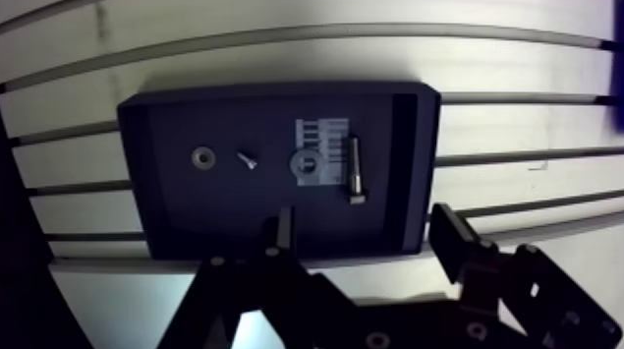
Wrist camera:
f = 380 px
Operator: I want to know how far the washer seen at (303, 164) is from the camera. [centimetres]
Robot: ~26.8 cm
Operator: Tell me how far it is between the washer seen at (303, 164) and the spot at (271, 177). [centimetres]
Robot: ~2.5 cm
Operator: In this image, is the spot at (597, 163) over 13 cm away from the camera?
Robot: yes
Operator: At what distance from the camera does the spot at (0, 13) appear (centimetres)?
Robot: ~20.5 cm
